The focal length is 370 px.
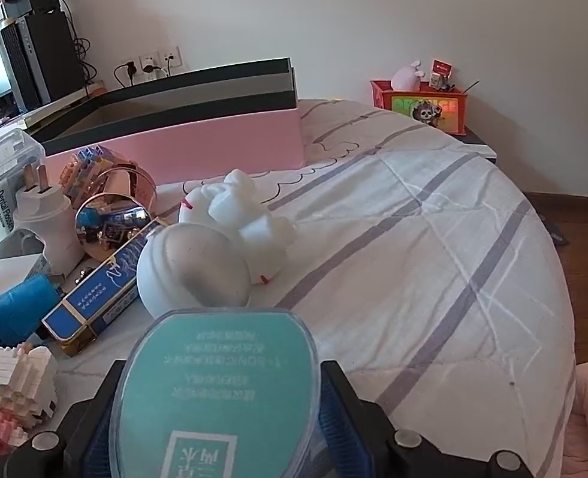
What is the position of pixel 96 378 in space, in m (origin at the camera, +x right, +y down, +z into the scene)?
(-0.077, 0.055, 0.124)

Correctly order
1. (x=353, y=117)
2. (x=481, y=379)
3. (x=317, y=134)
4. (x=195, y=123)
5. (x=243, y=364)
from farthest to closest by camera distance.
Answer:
(x=353, y=117) → (x=317, y=134) → (x=195, y=123) → (x=481, y=379) → (x=243, y=364)

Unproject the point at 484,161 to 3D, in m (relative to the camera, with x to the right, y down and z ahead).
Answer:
(0.156, -0.065, 0.268)

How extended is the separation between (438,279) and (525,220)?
92mm

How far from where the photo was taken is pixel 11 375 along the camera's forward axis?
0.095 meters

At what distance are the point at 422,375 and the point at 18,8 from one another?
1578 millimetres

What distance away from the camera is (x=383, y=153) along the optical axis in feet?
0.926

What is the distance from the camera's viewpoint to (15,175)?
17.1cm

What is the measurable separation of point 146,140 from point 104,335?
0.549ft

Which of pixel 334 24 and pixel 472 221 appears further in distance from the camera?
pixel 334 24

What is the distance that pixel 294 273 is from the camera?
16.9 cm

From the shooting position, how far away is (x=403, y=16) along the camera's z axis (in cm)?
120.9

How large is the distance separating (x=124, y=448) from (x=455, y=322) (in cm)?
12.4

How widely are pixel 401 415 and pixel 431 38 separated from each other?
59.99 inches

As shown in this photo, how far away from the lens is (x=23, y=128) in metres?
0.902

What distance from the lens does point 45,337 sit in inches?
5.50

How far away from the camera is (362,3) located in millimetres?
1193

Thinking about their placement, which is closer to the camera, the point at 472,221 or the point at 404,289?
the point at 404,289

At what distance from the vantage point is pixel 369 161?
271 millimetres

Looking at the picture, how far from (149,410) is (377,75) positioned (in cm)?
149.5

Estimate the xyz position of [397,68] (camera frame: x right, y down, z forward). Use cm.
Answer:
(43.5, -67.7, 132.6)

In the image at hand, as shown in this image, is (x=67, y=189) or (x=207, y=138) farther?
(x=207, y=138)

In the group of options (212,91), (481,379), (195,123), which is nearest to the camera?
(481,379)
